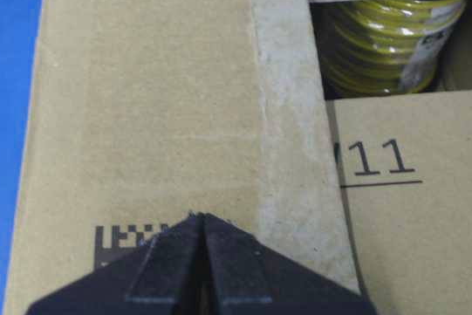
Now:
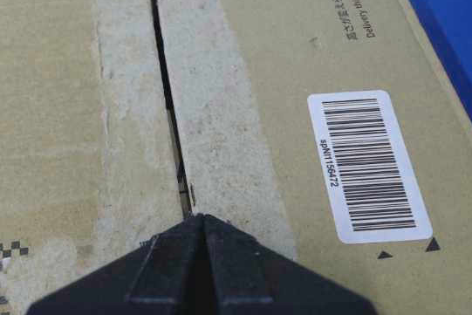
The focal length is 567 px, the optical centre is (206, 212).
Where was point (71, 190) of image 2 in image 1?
[232, 176]
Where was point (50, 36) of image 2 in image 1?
[205, 14]
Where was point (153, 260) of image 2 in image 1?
on the gripper
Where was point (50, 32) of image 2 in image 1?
[205, 11]
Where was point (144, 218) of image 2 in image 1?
[305, 211]
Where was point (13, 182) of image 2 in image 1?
[175, 163]
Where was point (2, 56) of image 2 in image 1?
[159, 32]
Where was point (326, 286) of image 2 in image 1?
on the gripper
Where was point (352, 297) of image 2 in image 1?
on the gripper
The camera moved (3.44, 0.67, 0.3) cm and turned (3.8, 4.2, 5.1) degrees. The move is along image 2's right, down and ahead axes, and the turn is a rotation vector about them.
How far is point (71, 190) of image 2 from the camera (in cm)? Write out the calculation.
In image 1: (232, 176)
Lens distortion: small
With the camera's turn undone = (232, 176) rotated by (-3.8, -4.2, -5.1) degrees = (189, 213)
Shift in x = 189 - 71 = 118 px
Pixels from centre = 189 - 206 = -17 px
Depth = (focal length · move right - pixels from centre · move ahead) / shift = (567 · 3.44 - (-17) · 0.3) / 118 = (1950.48 - (-5.1)) / 118 = 1955.58 / 118 = 16.6 cm
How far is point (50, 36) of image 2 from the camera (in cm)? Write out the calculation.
In image 1: (205, 14)
Lens distortion: small
With the camera's turn undone = (205, 14) rotated by (-3.8, -4.2, -5.1) degrees = (148, 57)
Shift in x = 148 - 50 = 98 px
Pixels from centre = 148 - 206 = -58 px
Depth = (focal length · move right - pixels from centre · move ahead) / shift = (567 · 3.44 - (-58) · 0.3) / 98 = (1950.48 - (-17.4)) / 98 = 1967.88 / 98 = 20.1 cm
